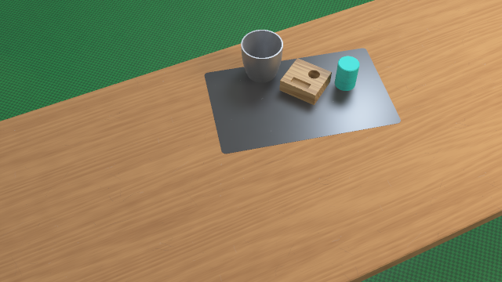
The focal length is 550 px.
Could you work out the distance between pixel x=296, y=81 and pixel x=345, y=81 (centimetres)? 9.4 centimeters.
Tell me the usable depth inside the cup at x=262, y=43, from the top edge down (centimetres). 7.4 centimeters.
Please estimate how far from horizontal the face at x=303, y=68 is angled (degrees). 0°.
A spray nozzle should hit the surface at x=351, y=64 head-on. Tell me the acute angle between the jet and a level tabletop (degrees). 90°.
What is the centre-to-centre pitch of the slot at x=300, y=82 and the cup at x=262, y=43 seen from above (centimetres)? 9.4 centimeters.
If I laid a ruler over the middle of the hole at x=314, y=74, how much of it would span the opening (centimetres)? 2.3 centimeters.
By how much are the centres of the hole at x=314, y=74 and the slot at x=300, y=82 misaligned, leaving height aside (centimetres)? 3.5 centimeters.
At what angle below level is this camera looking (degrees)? 53°.
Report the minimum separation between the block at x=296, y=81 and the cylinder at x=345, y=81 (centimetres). 0.8 centimeters.
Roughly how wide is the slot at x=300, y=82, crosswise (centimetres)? 1.4 centimeters.
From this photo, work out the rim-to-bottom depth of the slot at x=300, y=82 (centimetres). 0.6 centimeters.
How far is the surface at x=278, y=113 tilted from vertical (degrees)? 90°.
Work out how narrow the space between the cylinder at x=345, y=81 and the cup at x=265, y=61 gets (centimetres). 10.8 centimeters.
